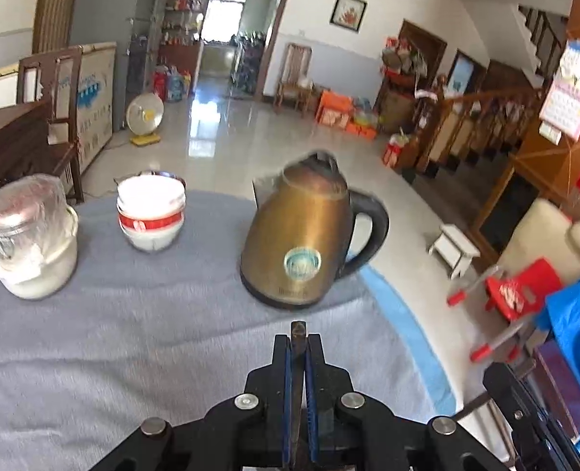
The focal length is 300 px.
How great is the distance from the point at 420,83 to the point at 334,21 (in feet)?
5.981

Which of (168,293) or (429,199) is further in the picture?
(429,199)

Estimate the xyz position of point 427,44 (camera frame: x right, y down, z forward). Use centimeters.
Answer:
(226.2, -328.4, 384.7)

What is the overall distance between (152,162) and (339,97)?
2.830 meters

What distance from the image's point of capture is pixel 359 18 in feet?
11.586

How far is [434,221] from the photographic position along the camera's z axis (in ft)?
7.667

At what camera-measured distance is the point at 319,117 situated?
390.1 centimetres

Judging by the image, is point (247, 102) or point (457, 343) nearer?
point (457, 343)

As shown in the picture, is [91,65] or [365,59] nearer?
[91,65]

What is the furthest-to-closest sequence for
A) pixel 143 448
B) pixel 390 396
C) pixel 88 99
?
pixel 88 99
pixel 390 396
pixel 143 448

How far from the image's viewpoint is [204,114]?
321.8cm

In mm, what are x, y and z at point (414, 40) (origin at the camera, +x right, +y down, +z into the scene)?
(2002, -3270, 3806)

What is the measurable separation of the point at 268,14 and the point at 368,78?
1846 mm

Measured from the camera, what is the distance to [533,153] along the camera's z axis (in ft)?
4.739

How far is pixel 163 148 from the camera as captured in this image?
7.387 ft

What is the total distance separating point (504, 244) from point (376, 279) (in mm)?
1869

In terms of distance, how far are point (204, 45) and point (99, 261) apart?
457.7 centimetres

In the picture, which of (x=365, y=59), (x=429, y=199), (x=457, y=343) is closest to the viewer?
(x=457, y=343)

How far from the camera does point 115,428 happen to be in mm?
245

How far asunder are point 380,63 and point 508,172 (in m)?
3.315

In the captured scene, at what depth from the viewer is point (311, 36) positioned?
12.020 feet

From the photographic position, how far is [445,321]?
1385mm

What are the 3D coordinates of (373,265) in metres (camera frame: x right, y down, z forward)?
(0.469, 0.161, 1.621)
